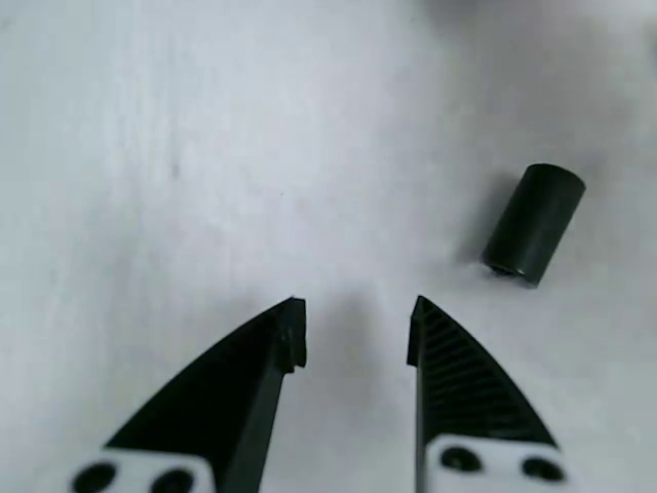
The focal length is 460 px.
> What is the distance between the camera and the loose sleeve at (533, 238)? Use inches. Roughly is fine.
approximately 5 in
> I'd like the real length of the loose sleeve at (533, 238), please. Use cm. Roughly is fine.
approximately 3 cm
